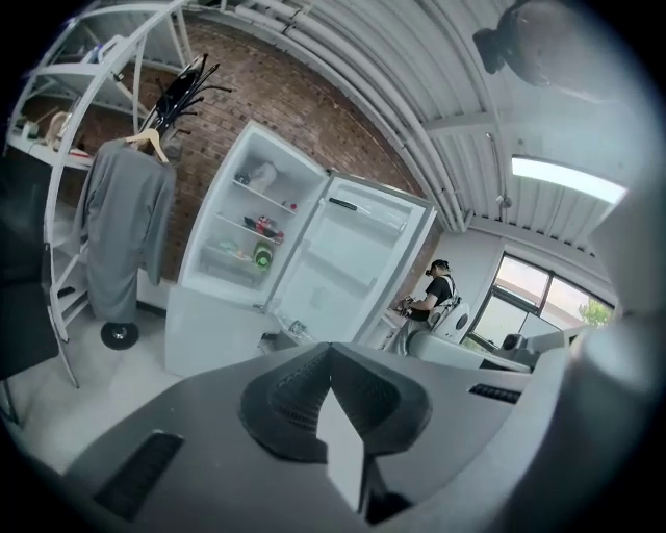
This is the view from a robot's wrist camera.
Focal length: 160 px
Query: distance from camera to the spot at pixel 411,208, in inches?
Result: That's 21.4 inches.
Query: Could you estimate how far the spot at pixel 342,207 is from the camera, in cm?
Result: I'd estimate 62.4 centimeters.
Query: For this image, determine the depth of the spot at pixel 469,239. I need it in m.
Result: Looks like 2.380 meters.
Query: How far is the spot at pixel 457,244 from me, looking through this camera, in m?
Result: The spot at pixel 457,244 sits about 2.533 meters away.
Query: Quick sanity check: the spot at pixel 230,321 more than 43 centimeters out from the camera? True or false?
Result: true
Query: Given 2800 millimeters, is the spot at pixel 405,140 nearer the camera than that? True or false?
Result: true
